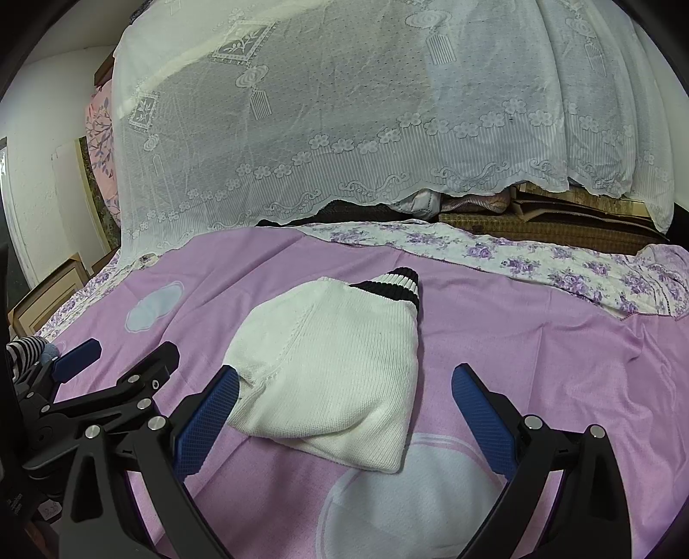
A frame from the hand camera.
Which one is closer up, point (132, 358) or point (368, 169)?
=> Point (132, 358)
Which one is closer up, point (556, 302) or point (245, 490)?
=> Point (245, 490)
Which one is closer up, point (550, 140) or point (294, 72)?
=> Point (550, 140)
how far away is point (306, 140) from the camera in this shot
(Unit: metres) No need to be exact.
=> About 0.56 metres
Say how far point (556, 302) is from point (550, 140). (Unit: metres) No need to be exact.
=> About 0.33 metres
